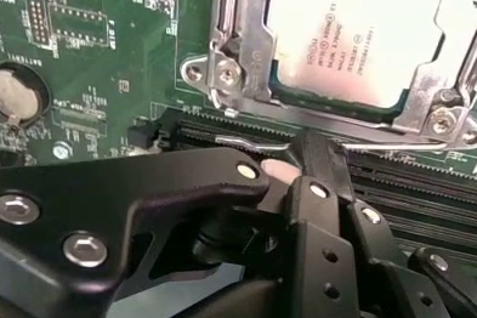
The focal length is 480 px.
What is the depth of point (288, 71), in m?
0.149
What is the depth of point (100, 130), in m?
0.184
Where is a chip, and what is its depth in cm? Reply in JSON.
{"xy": [353, 45], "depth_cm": 14.0}
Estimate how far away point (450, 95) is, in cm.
14.6
